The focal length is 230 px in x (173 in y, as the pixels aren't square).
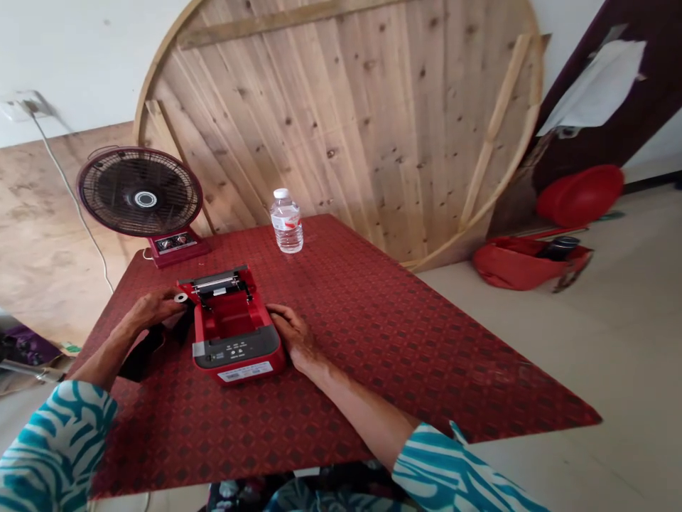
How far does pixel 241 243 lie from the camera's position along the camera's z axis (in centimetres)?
66.3

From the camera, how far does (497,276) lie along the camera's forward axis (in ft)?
5.269

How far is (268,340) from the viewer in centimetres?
30.0

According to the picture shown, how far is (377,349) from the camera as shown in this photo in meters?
0.417

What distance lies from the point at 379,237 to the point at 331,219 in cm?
52.6

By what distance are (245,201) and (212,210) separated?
137mm

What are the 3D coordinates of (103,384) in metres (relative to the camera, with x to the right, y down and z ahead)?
(-0.294, 0.226, 0.206)

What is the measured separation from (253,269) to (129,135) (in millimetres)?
672

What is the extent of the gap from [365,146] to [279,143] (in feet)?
1.096

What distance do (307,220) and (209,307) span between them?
0.529 m

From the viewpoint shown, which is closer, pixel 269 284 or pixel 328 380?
pixel 328 380

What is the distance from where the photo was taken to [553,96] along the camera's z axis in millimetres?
1405

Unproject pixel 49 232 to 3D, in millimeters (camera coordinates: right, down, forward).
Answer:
(-1051, -123, 510)

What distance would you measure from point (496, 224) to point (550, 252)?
47.4 centimetres

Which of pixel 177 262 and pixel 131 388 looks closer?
pixel 131 388

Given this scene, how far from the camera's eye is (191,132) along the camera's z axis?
0.593 meters

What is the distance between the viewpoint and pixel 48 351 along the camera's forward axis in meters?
0.716

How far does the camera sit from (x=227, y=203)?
0.780 meters

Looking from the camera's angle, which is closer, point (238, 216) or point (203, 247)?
point (203, 247)

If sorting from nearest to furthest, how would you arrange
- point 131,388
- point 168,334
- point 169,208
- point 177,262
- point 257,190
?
point 131,388, point 168,334, point 169,208, point 177,262, point 257,190

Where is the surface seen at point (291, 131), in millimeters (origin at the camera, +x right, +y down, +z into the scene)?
(-159, -556, 759)

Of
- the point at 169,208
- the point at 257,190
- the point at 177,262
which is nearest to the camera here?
the point at 169,208

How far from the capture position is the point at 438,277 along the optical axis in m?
1.794
